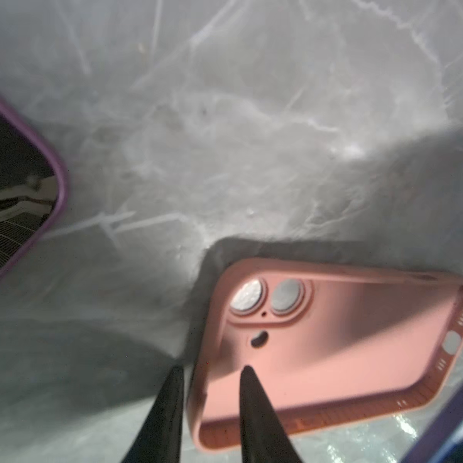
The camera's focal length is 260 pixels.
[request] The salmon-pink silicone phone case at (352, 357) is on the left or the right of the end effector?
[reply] Pretty sure it's right.
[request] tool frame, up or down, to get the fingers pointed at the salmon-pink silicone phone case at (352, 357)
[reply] Go down.
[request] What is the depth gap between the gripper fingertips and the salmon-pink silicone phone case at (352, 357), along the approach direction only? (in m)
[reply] Around 0.026 meters forward.
